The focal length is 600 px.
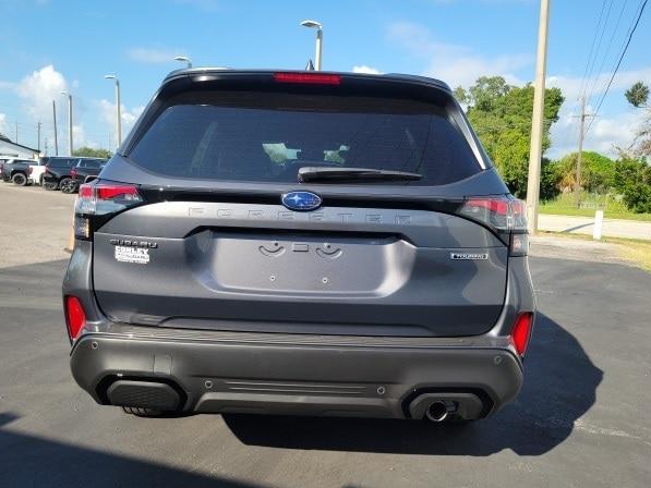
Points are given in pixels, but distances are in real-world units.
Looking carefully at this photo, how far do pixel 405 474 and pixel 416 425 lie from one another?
68 centimetres

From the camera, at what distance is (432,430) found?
12.2 feet

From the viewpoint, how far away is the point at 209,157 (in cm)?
272

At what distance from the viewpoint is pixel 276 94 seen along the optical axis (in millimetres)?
2901

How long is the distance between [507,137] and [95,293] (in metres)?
55.3

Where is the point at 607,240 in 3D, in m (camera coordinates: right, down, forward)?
(8.66, -0.12, 18.32)

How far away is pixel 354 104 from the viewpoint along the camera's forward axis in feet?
9.56

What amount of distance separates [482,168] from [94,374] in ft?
6.50

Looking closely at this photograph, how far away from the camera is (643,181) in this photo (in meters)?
37.9

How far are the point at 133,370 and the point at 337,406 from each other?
0.89 metres

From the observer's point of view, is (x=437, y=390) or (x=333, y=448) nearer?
(x=437, y=390)

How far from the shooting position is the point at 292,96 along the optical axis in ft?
9.52

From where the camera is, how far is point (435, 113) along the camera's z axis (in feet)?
9.64

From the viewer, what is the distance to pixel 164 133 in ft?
9.23

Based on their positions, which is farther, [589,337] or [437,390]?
[589,337]

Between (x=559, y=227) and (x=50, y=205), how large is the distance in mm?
19395

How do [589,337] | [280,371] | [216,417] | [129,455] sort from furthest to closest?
[589,337] > [216,417] > [129,455] > [280,371]

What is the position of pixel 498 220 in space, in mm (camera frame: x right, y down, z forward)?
(776, -105, 2674)

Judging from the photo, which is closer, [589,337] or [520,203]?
[520,203]

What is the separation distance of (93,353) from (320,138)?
140cm

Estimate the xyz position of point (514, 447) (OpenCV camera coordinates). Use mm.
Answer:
(1110, 1197, 3513)

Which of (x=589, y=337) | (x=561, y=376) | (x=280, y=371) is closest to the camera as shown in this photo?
(x=280, y=371)

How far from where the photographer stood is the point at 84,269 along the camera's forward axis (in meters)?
2.65
